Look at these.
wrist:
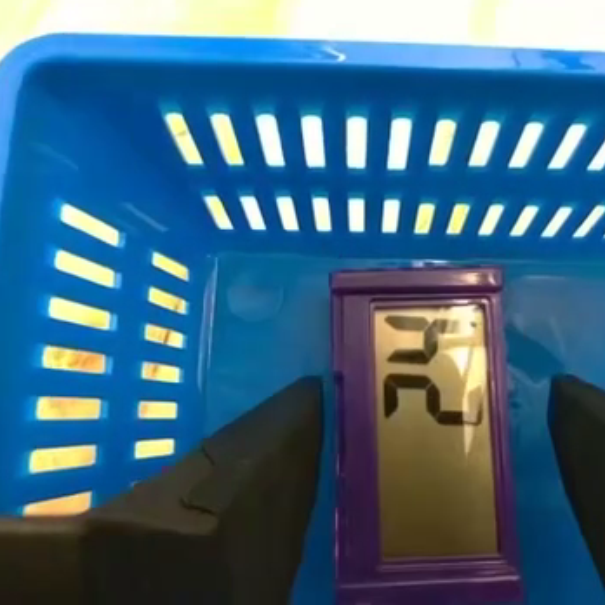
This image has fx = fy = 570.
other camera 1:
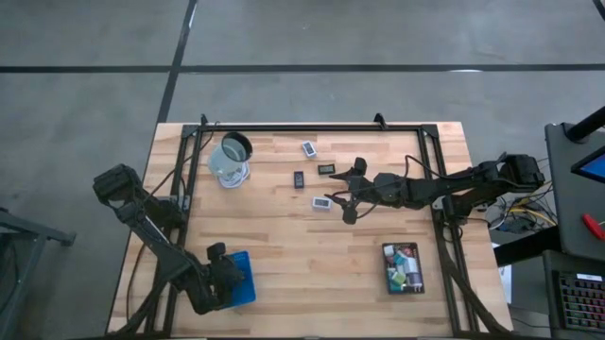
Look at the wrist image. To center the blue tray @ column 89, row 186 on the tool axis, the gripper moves 0.056 metres to the left and 0.042 metres up.
